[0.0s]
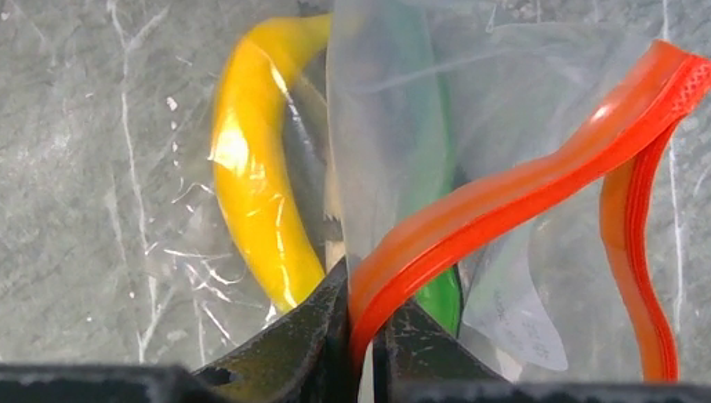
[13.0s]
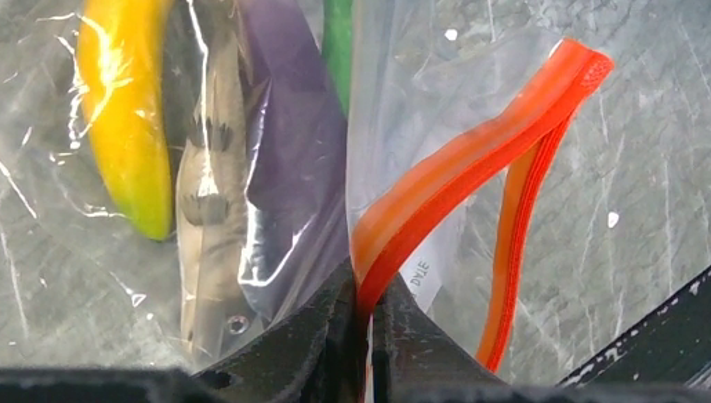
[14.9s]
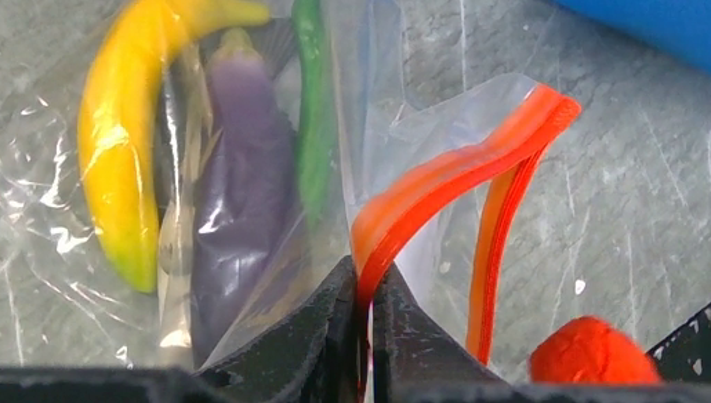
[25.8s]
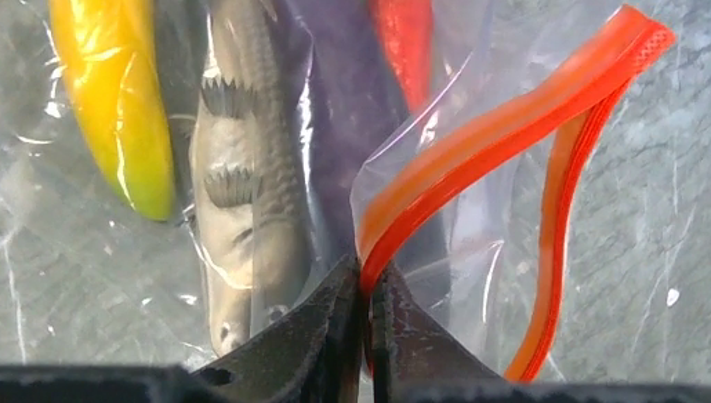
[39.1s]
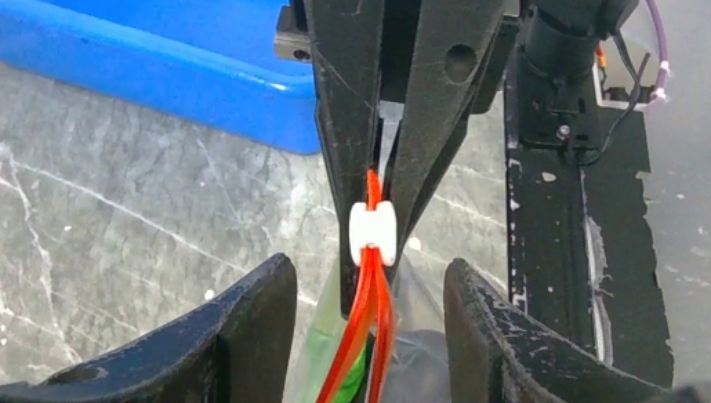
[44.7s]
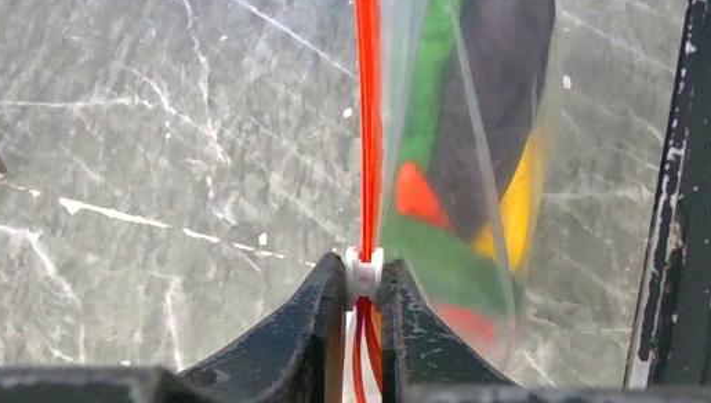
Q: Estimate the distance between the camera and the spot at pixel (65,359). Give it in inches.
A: 17.2 inches
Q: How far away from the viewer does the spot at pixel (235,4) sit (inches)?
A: 19.8 inches
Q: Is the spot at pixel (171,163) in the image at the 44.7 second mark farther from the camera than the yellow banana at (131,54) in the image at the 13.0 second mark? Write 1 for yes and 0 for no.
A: 1
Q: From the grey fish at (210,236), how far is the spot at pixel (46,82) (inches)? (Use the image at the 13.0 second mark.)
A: 3.9 inches
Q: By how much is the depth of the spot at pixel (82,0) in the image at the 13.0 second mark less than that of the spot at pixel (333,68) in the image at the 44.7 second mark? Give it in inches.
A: 7.4 inches
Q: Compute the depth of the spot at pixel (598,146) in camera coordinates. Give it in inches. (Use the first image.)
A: 3.7 inches
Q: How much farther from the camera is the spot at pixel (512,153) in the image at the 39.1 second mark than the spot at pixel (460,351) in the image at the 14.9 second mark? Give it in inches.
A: 16.4 inches
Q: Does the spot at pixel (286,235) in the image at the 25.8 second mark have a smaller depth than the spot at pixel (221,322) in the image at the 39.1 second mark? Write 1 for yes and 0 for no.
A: 0
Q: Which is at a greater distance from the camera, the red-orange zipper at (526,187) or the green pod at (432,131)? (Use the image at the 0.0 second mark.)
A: the green pod
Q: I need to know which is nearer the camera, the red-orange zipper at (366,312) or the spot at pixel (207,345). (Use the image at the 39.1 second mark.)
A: the spot at pixel (207,345)
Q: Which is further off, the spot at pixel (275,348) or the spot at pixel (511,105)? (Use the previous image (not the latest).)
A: the spot at pixel (511,105)
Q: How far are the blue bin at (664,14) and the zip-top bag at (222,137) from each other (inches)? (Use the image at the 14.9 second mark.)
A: 11.1 inches
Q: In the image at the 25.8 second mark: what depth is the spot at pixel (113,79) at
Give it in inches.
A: 8.2 inches
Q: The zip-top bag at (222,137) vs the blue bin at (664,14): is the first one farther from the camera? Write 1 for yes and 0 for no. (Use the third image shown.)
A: 0
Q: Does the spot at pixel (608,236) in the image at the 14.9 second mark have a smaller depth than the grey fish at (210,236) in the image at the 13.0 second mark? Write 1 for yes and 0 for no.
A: 0
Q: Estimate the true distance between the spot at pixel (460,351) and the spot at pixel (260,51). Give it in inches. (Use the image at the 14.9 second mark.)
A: 10.2 inches
